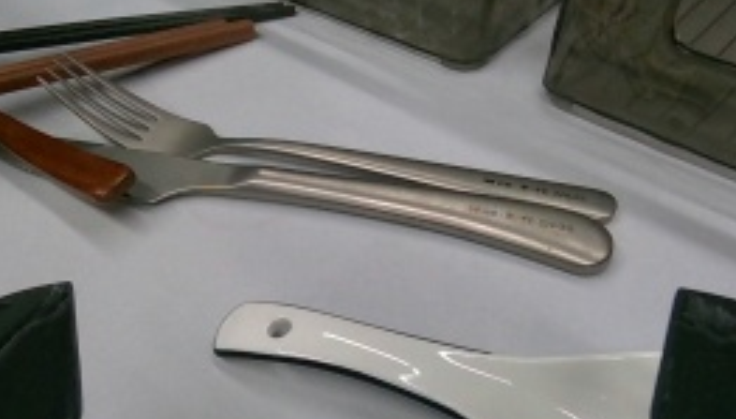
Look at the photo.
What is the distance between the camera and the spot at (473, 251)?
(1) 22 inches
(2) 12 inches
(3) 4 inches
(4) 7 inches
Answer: 4
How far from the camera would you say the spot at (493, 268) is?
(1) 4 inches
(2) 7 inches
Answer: 2
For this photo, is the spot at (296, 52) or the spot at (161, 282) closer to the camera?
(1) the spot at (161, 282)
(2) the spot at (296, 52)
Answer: 1
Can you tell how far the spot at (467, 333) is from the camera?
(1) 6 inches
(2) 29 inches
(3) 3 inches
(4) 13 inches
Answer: 1
